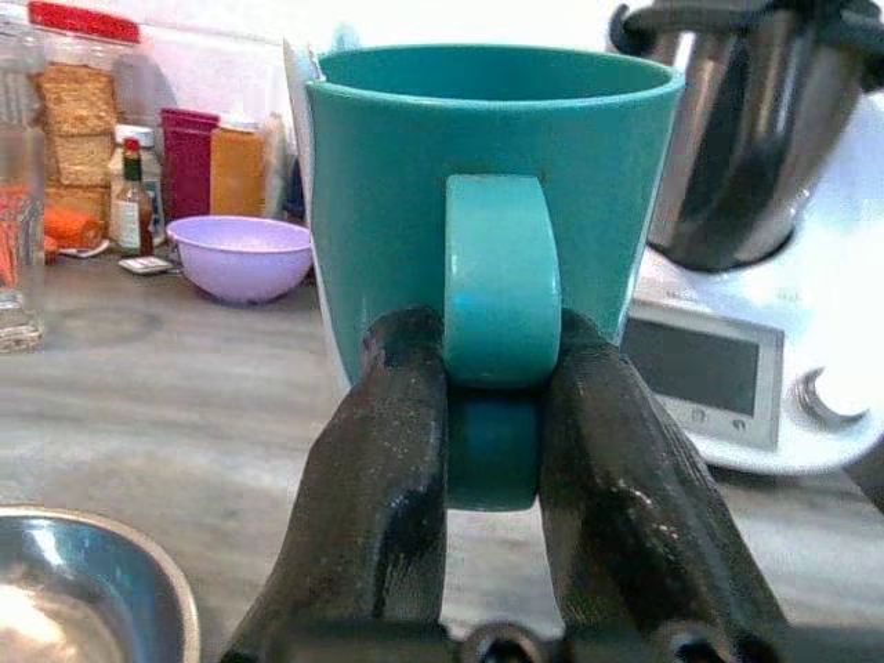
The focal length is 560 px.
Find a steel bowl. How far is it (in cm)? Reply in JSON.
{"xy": [93, 593], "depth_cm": 19.4}
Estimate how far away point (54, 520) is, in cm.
20.8
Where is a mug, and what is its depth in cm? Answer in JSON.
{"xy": [484, 178], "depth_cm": 8.6}
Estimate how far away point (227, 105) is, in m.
0.686
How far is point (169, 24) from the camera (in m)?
0.672
